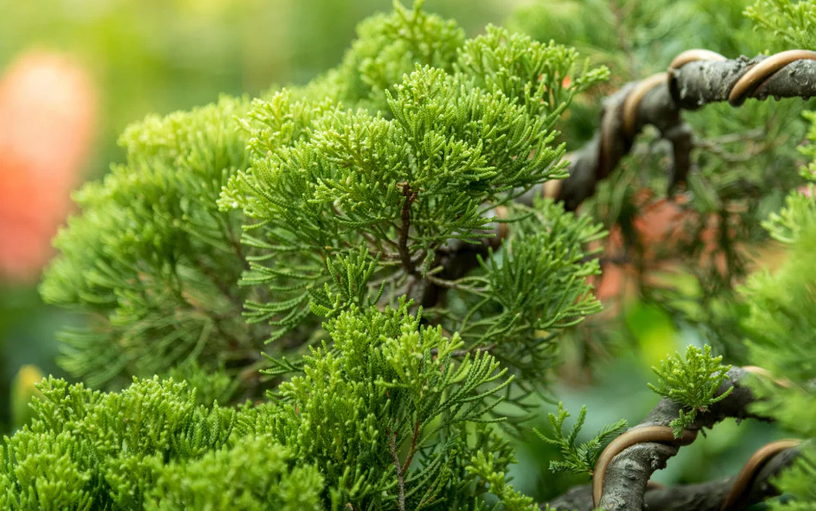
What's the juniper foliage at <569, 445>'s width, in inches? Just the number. 0.8
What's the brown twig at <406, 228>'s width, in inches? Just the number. 0.1
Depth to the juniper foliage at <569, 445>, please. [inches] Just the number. 11.0
